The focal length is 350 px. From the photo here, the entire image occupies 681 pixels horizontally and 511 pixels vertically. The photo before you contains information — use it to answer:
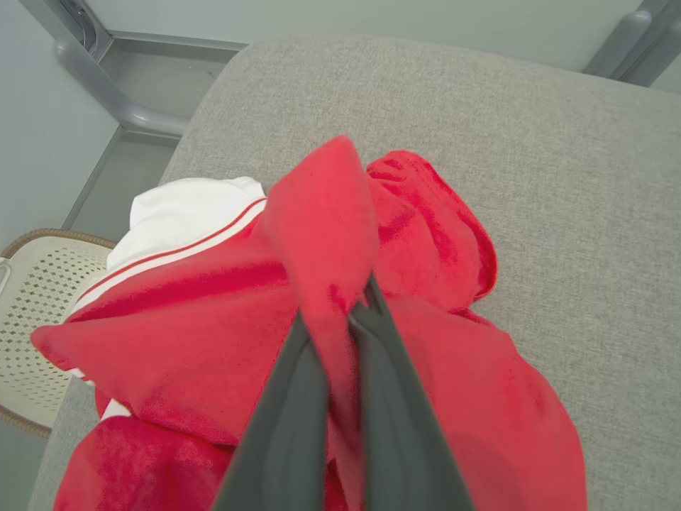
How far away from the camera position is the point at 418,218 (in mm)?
196

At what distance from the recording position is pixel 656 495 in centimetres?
18.5

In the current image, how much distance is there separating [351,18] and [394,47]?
0.371 m

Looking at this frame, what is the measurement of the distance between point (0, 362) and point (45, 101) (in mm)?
393

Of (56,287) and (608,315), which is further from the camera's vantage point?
(56,287)

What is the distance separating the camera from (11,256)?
480 millimetres

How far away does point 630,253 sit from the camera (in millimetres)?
224

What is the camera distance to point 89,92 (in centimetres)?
54.3

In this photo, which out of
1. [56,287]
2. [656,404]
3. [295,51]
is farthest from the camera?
[56,287]

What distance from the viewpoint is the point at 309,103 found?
278 millimetres

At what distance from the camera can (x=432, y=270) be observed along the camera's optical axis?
186 millimetres

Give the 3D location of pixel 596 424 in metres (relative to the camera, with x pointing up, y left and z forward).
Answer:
(-0.096, -0.145, 0.196)

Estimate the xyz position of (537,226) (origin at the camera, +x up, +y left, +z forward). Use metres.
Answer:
(0.020, -0.132, 0.232)

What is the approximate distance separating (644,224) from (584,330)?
0.089 meters

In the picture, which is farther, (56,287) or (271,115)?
(56,287)

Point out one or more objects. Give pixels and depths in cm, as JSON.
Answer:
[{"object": "gray metal rail", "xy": [113, 91], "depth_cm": 56.7}, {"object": "pale perforated basket", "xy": [20, 304], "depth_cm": 50.6}, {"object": "red garment", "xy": [198, 320], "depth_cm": 15.8}]

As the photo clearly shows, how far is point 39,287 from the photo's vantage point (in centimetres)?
52.0

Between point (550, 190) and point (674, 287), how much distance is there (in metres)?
0.096
